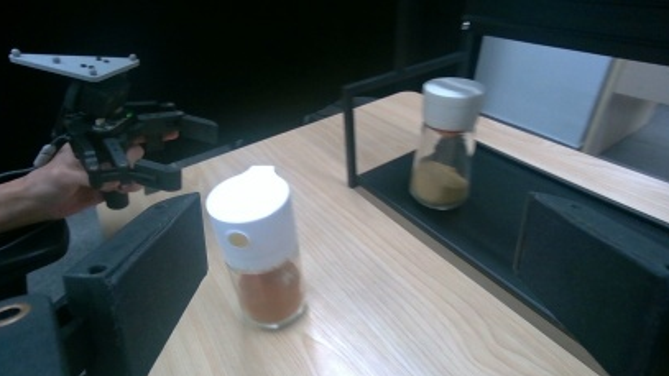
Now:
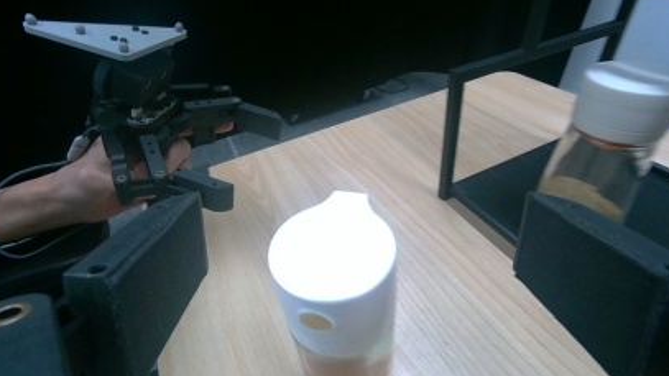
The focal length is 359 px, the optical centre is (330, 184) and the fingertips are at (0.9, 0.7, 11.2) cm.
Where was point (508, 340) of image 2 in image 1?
[391, 275]
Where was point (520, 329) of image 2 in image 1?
[399, 267]
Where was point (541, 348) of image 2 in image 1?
[412, 277]
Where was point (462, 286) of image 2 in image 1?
[362, 244]
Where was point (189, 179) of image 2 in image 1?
[146, 166]
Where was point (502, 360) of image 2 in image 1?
[386, 287]
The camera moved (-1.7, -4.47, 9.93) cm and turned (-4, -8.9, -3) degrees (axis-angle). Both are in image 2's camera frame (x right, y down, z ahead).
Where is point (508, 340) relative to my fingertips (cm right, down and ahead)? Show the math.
Match in image 1: (391, 275)
Lens distortion: small
With the camera's turn undone = (391, 275) rotated by (4, 8.9, 3) degrees = (445, 256)
Parallax in y = 256 - 340 = -84 px
Pixels from centre = 256 - 184 = 72 px
Depth = (focal length · move down - pixels from centre · move ahead) / parallax = (359 · (-4.47) - 72 · 9.93) / (-84) = (-1604.73 - 714.96) / (-84) = -2319.69 / (-84) = 27.6 cm
Right of the camera ≈ 13.9 cm
Down from the camera ≈ 12.2 cm
Offset = (right, down, depth) - fingertips = (13.9, 12.2, 27.6) - (0.9, 0.7, 11.2) = (13.0, 11.5, 16.4) cm
If I closed now, would that point be between the fingertips? no
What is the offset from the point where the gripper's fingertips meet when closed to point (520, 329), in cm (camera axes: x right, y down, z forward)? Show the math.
Match in image 1: (399, 267)
Lens distortion: small
With the camera's turn undone = (399, 267) rotated by (4, 8.9, 3) degrees = (454, 249)
Parallax in y = 249 - 329 = -80 px
Pixels from centre = 249 - 184 = 65 px
Depth = (focal length · move down - pixels from centre · move ahead) / parallax = (359 · (-4.47) - 65 · 9.93) / (-80) = (-1604.73 - 645.45) / (-80) = -2250.18 / (-80) = 28.1 cm
Right of the camera ≈ 15.1 cm
Down from the camera ≈ 11.5 cm
Offset = (right, down, depth) - fingertips = (15.1, 11.5, 28.1) - (0.9, 0.7, 11.2) = (14.2, 10.8, 16.9) cm
If I closed now, would that point be between the fingertips? no
